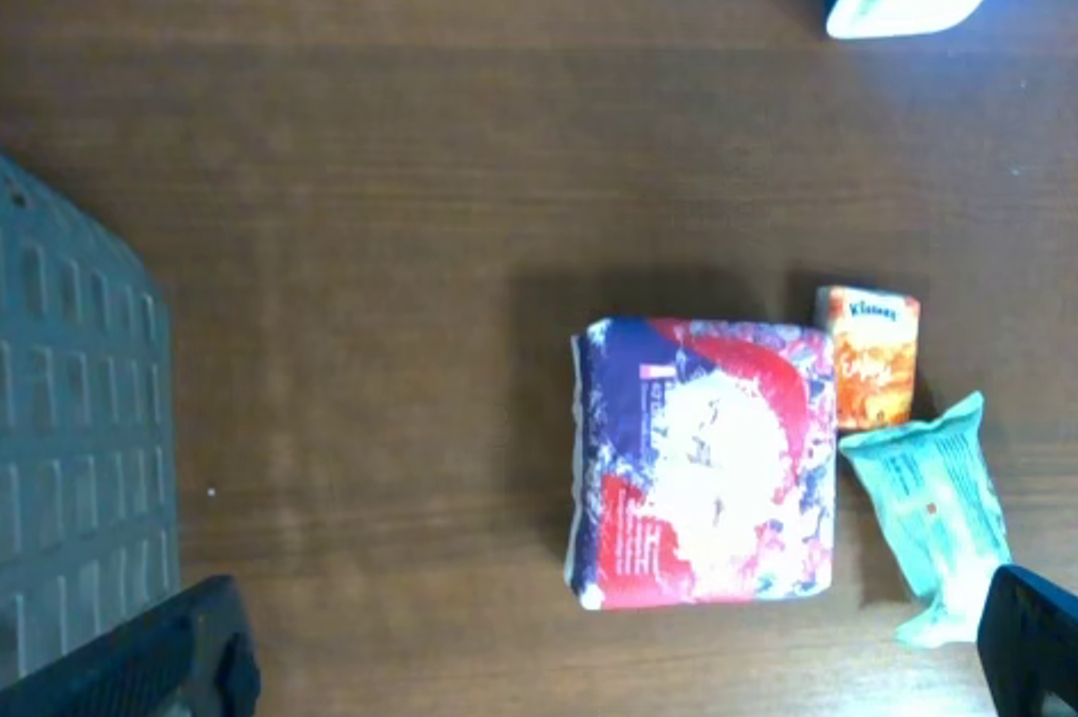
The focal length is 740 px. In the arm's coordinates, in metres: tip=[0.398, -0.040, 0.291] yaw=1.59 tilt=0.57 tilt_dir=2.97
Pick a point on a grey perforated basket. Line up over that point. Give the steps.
Grey perforated basket: at (33, 494)
Where the gripper would land: (548, 473)
Gap right in the picture ≈ -0.170 m
Gap up in the picture ≈ 0.000 m
Picture right, in the arm's axes = (cos(yaw), sin(yaw)) = (cos(1.59), sin(1.59)) = (-0.019, 1.000)
Picture up, in the arm's axes = (-sin(yaw), cos(yaw)) = (-1.000, -0.019)
Move = gap right × picture right + gap up × picture up = -0.170 × (-0.019, 1.000) + 0.000 × (-1.000, -0.019) = (0.003, -0.170) m
New position = tip + move = (0.398, -0.040) + (0.003, -0.170) = (0.401, -0.210) m
Distance to move = √(0.003² + (-0.170)²) = 0.170 m
Lined up before the move (within 0.02 m)? 0.170 ≥ 0.02, so no
